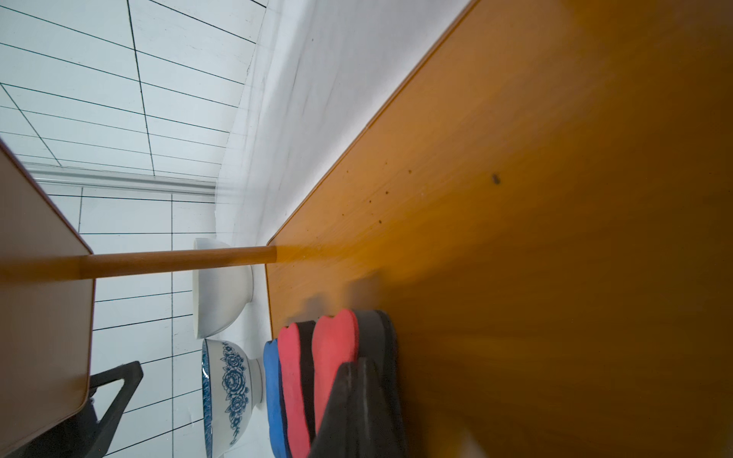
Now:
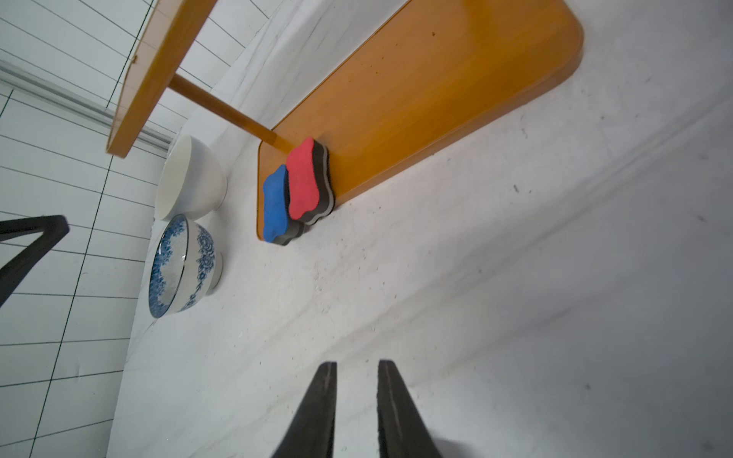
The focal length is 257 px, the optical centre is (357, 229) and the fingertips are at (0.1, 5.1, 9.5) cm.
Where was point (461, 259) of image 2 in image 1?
out of view
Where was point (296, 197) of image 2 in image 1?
[291, 425]
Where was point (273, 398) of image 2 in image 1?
out of view
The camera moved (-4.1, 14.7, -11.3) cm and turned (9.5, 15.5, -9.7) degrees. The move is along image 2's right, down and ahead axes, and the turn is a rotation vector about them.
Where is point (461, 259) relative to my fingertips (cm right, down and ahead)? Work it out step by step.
Same point in image 1: out of view, so can't triangulate
Depth: about 15.7 cm
Right of the camera = (x - centre x) * depth / focal length = (461 - 357) * 15.7 / 257 = 6.4 cm
Down from the camera = (y - centre y) * depth / focal length = (259 - 229) * 15.7 / 257 = 1.8 cm
From the fingertips = (right, down, depth) - fingertips = (6.4, 1.8, 15.7) - (0.1, 5.1, 9.5) = (6.3, -3.3, 6.2) cm
Between the fingers? no
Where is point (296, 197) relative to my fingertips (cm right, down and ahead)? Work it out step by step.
Same point in image 1: (291, 425)
Lens distortion: small
Without the rotation = (291, 425) rotated by (-9.5, -15.5, 9.7) degrees = (139, 516)
Parallax in y = 516 - 197 = 319 px
Pixels from centre = 516 - 229 = 287 px
Depth = (focal length * move down - pixels from centre * move ahead) / parallax = (257 * 14.7 - 287 * (-11.3)) / 319 = (3777.9 - (-3243.1)) / 319 = 7021 / 319 = 22.0 cm
Right of the camera: about -5.2 cm
Down from the camera: about -2.5 cm
From the fingertips = (right, down, depth) - fingertips = (-5.2, -2.5, 22.0) - (0.1, 5.1, 9.5) = (-5.3, -7.6, 12.5) cm
Between the fingers? no
